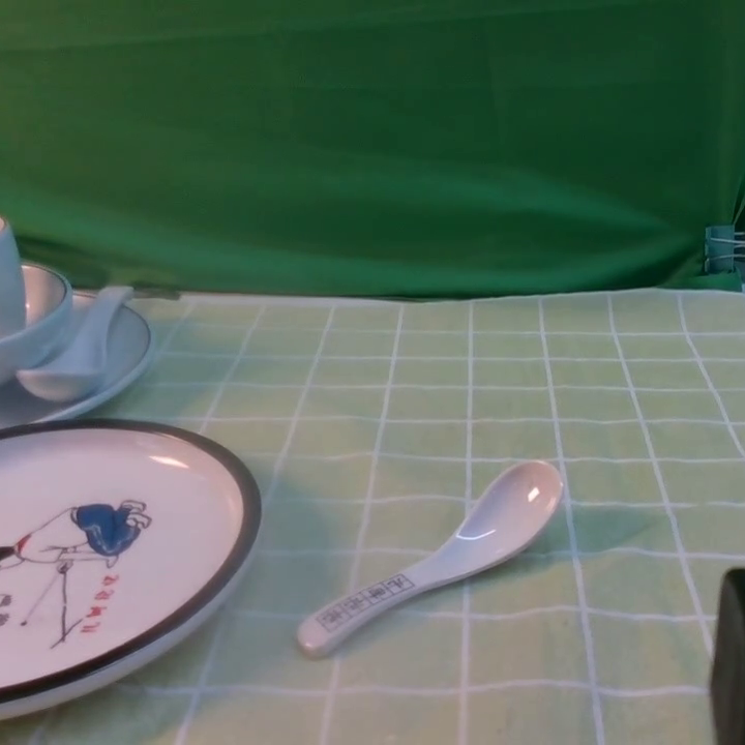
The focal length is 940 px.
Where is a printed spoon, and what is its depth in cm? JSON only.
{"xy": [509, 515], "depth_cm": 42.1}
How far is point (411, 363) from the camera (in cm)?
57.6
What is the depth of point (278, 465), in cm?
47.5
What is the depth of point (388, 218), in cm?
65.1
